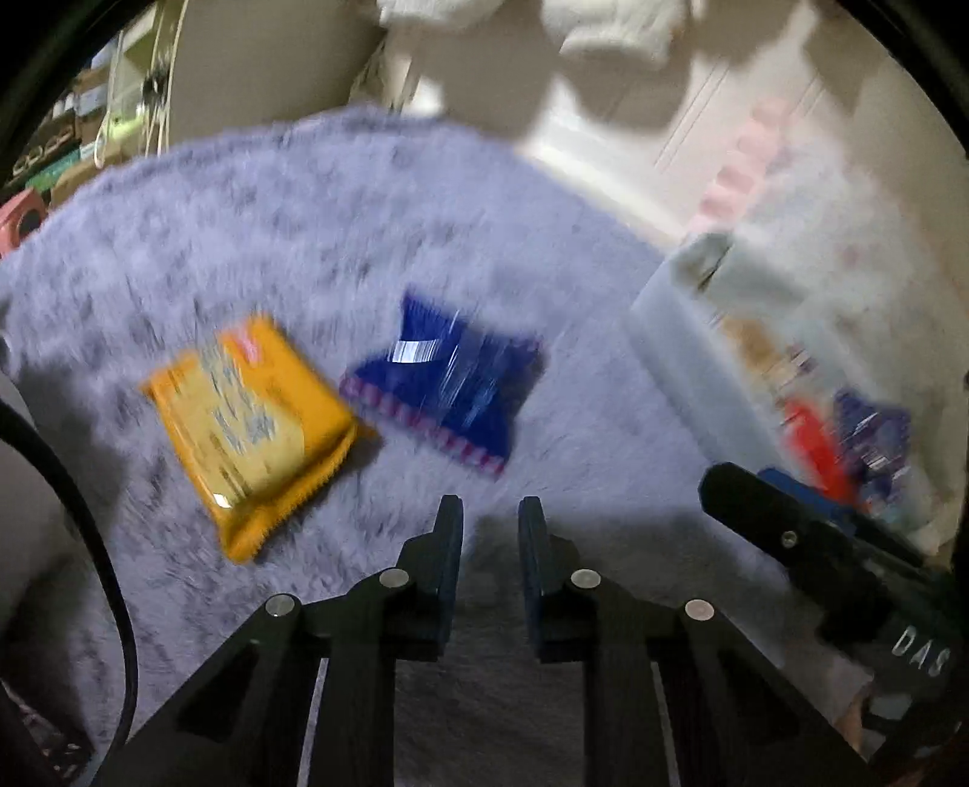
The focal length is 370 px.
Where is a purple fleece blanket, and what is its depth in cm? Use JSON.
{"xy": [302, 212], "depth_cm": 21.9}
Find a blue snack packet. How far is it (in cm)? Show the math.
Position in the image: (445, 387)
Endpoints: (419, 436), (464, 318)
Span in the image = sqrt((464 - 419)^2 + (436 - 318)^2) = 126 px
True span ≈ 5.8 cm
Distance = focal length * true span / span in the image = 370 * 5.8 / 126 = 17.0 cm
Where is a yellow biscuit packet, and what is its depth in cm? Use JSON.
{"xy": [254, 417], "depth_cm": 12.0}
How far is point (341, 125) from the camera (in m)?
0.302
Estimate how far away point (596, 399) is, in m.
0.213
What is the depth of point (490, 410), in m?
0.165
